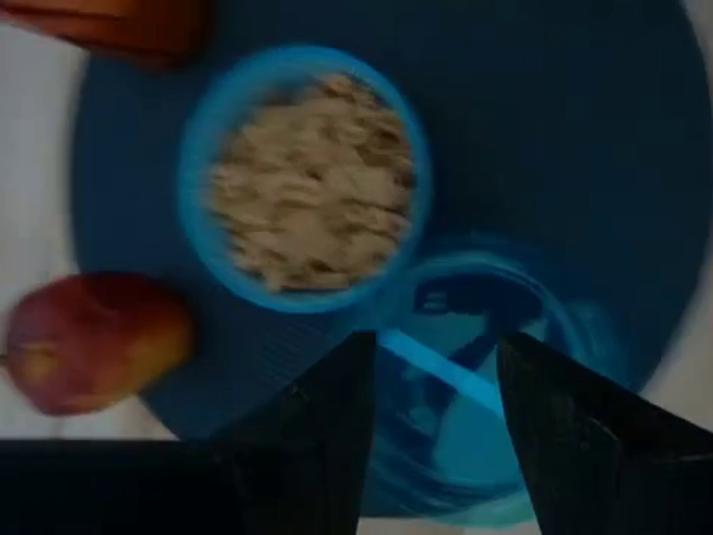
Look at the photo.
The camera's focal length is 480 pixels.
distance camera pixel (513, 278)
Roughly 9.9 inches.
distance camera pixel (193, 401)
Roughly 12.2 inches.
distance camera pixel (381, 372)
Roughly 10.9 inches.
distance camera pixel (398, 403)
Roughly 10.8 inches.
distance camera pixel (110, 140)
Roughly 12.5 inches.
distance camera pixel (317, 430)
Roughly 2.5 inches.
